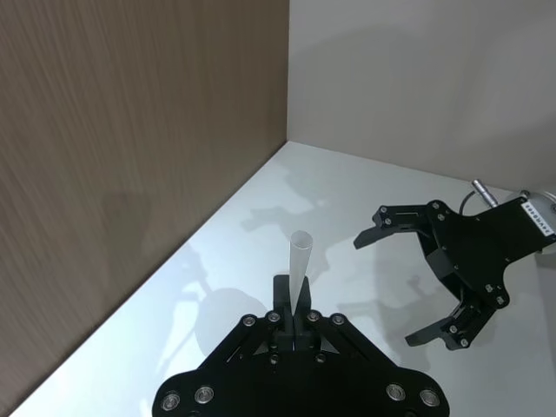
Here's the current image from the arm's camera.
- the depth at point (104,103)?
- 13.7 inches
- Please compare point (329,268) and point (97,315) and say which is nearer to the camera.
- point (97,315)
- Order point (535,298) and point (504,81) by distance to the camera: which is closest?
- point (535,298)
